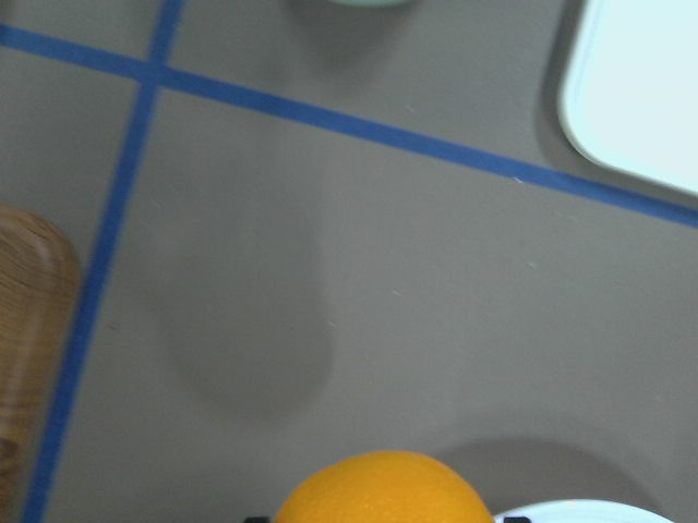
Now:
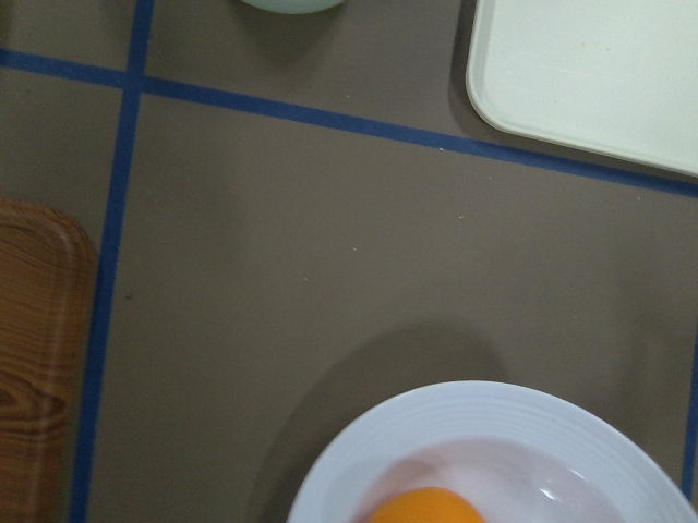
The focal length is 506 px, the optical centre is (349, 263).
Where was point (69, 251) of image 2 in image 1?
[48, 269]
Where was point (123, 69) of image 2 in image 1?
[143, 57]
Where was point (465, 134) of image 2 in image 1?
[550, 166]
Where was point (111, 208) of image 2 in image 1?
[108, 221]
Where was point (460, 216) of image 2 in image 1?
[536, 267]
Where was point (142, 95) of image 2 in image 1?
[161, 89]
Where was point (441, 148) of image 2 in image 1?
[518, 181]
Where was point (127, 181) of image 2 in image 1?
[130, 190]
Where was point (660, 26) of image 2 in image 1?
out of view
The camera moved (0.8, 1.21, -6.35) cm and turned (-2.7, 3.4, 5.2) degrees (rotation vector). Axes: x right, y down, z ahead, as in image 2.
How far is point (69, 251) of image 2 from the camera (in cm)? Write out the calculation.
In image 1: (48, 269)
Lens distortion: small
Without the rotation = (48, 269) rotated by (2.7, -3.4, -5.2) degrees = (7, 275)
Shift in x = 7 - 69 = -62 px
Pixels from centre = 7 - 349 = -342 px
Depth = (focal length * move right - pixels from centre * move ahead) / shift = (506 * 0.8 - (-342) * (-6.35)) / (-62) = (404.8 - 2171.7) / (-62) = -1766.9 / (-62) = 28.5 cm
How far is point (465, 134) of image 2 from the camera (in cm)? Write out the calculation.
In image 1: (550, 166)
Lens distortion: small
Without the rotation = (550, 166) rotated by (2.7, -3.4, -5.2) degrees = (508, 127)
Shift in x = 508 - 465 = 43 px
Pixels from centre = 508 - 349 = 159 px
Depth = (focal length * move right - pixels from centre * move ahead) / shift = (506 * 0.8 - 159 * (-6.35)) / 43 = (404.8 - (-1009.65)) / 43 = 1414.45 / 43 = 32.9 cm
